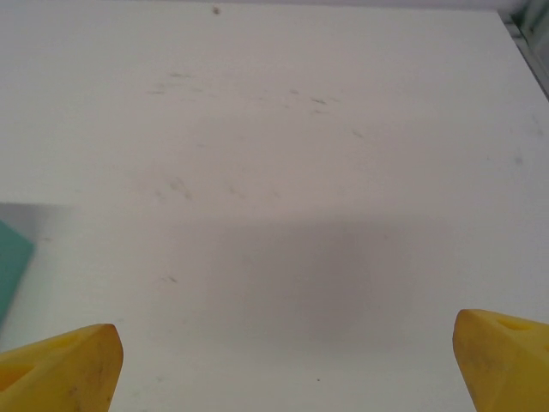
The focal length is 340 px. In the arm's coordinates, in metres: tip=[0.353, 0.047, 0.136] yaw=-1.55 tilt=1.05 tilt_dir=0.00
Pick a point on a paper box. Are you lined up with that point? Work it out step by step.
Paper box: pixel (13, 262)
Going straight down, the gripper lands at: (272, 383)
Gap right in the image: about -0.174 m
Gap up in the image: about 0.071 m
Image right, in the arm's axes = (cos(yaw), sin(yaw)) = (cos(-1.55), sin(-1.55)) = (0.021, -1.000)
Image up, in the arm's axes = (-sin(yaw), cos(yaw)) = (1.000, 0.021)
Move = gap right * image right + gap up * image up = -0.174 * (0.021, -1.000) + 0.071 * (1.000, 0.021) = (0.067, 0.175) m
New position = tip + move = (0.353, 0.047) + (0.067, 0.175) = (0.420, 0.222) m
Distance to move = sqrt(0.067^2 + 0.175^2) = 0.187 m
Lined up (within 0.02 m)? 0.187 >= 0.02, so no
